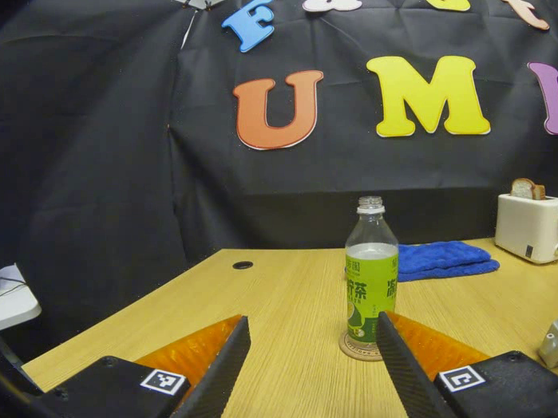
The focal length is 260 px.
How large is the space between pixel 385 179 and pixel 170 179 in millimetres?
666

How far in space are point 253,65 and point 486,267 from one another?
0.89 metres

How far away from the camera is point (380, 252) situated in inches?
8.63

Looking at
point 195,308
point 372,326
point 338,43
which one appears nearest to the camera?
point 372,326

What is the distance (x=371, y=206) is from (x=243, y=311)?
0.27 meters

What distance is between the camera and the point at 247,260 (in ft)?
2.09

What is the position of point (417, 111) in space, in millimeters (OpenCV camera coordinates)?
(340, -286, 532)

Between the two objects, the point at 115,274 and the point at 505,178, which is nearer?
the point at 505,178

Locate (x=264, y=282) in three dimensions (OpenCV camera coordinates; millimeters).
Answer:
(-31, 164, 482)

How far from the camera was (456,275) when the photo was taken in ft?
1.20

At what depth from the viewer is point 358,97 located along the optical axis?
23.06 inches

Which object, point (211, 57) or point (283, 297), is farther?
point (211, 57)

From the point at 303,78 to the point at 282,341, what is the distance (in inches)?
28.00

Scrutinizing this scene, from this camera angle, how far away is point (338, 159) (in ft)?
2.02

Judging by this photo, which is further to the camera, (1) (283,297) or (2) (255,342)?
(1) (283,297)

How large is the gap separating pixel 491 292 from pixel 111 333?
60.9 centimetres

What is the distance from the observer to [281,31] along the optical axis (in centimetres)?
66.7

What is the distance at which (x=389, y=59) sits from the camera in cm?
53.2

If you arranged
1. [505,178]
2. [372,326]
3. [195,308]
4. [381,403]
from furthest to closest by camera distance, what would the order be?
[505,178] → [195,308] → [372,326] → [381,403]

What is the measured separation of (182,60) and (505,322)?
4.074 ft

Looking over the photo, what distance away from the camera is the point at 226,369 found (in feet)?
0.31

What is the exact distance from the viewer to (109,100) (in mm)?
629

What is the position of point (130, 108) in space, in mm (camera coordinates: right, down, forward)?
(-507, -378, 685)
